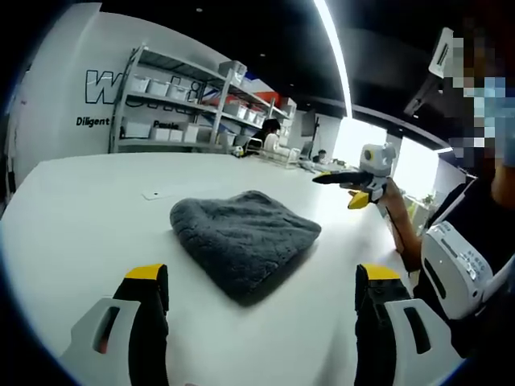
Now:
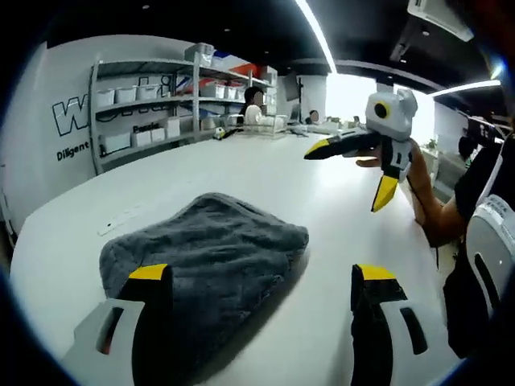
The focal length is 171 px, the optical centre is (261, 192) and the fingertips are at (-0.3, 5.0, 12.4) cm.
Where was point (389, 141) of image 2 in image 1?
[371, 177]
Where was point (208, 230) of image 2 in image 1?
[261, 211]
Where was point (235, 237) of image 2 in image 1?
[278, 218]
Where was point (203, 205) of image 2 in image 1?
[253, 197]
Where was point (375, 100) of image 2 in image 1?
[366, 147]
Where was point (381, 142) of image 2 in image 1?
[367, 179]
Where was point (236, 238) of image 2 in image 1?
[280, 219]
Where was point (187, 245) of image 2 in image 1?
[246, 215]
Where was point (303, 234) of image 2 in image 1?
[319, 225]
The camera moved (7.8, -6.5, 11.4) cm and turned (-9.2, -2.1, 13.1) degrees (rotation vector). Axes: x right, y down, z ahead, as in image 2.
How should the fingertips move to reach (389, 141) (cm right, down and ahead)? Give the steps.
In image 1: (371, 177)
Lens distortion: too large to triangulate
Depth ≈ 19.7 cm
Right of the camera ≈ 19.5 cm
Down from the camera ≈ -7.8 cm
Offset = (right, down, depth) - fingertips = (19.5, -7.8, 19.7) - (-0.3, 5.0, 12.4) = (19.8, -12.8, 7.3) cm
Between the fingers? no
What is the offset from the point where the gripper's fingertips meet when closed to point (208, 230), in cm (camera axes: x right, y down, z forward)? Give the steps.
In image 1: (261, 211)
Lens distortion: small
With the camera's turn undone = (261, 211) rotated by (9.2, 2.1, -13.1) degrees = (268, 182)
Shift in x = 268 - 208 = 60 px
Pixels from centre = 268 - 261 = 7 px
Depth = (focal length · move right - pixels from centre · move ahead) / shift = (171 · 7.8 - 7 · 11.4) / 60 = (1333.8 - 79.8) / 60 = 1254 / 60 = 20.9 cm
Right of the camera ≈ -6.7 cm
Down from the camera ≈ 4.8 cm
Offset = (right, down, depth) - fingertips = (-6.7, 4.8, 20.9) - (-0.3, 5.0, 12.4) = (-6.4, -0.2, 8.5) cm
Between the fingers? no
